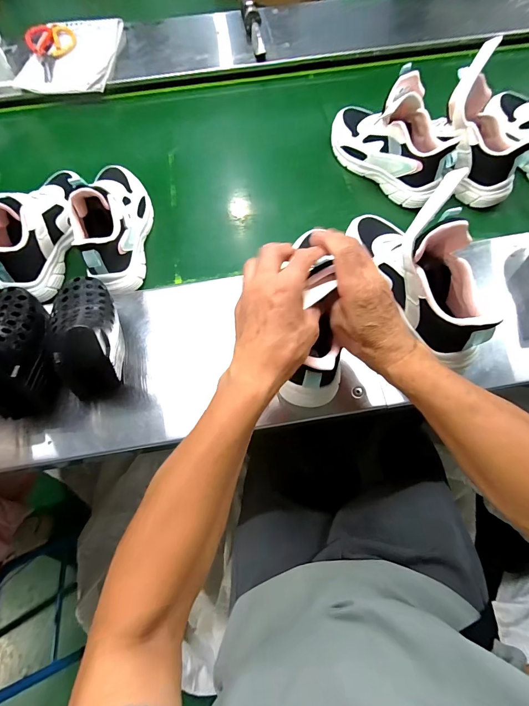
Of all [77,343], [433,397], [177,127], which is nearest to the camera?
[433,397]

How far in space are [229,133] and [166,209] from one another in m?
0.281

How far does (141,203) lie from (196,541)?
0.530 m

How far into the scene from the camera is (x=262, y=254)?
0.331 m

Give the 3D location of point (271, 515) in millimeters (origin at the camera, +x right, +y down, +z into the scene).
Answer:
(12, 268, 548)

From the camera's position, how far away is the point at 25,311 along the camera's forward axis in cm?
39.9

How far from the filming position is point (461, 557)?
1.572 feet

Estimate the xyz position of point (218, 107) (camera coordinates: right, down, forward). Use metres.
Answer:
(-0.102, -0.543, 0.734)

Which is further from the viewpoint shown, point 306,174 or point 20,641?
point 20,641

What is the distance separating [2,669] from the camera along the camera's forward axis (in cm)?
90.5

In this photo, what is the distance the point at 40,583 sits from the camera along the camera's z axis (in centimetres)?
98.1

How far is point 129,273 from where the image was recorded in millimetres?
516

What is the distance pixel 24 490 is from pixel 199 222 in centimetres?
66.0

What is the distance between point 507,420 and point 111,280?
0.512m

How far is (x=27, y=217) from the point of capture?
1.553 feet

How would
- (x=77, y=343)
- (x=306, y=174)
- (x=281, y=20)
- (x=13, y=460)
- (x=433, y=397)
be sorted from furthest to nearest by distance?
(x=281, y=20), (x=306, y=174), (x=13, y=460), (x=77, y=343), (x=433, y=397)

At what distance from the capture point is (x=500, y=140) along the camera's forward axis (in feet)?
1.768

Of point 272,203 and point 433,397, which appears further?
point 272,203

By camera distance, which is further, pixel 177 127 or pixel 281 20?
pixel 281 20

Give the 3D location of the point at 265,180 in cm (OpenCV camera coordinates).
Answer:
(0.2, -34.6, 66.8)

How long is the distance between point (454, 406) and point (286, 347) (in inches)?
6.44

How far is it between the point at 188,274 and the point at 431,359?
1.273ft

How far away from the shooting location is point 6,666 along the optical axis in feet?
2.986
